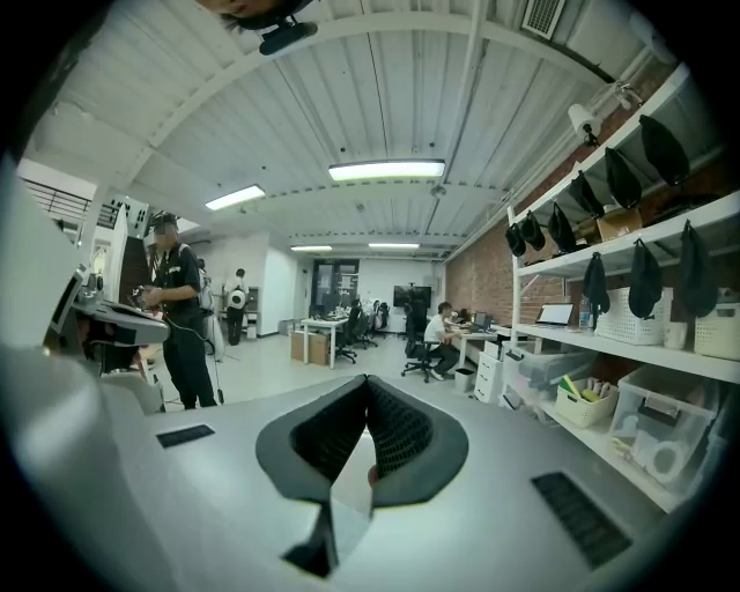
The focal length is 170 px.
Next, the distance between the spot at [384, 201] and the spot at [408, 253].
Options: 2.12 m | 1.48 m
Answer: 2.12 m
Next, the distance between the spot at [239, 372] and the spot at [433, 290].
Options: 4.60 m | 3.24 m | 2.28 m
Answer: 4.60 m
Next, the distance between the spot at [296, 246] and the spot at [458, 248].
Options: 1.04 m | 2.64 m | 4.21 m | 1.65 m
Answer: 4.21 m
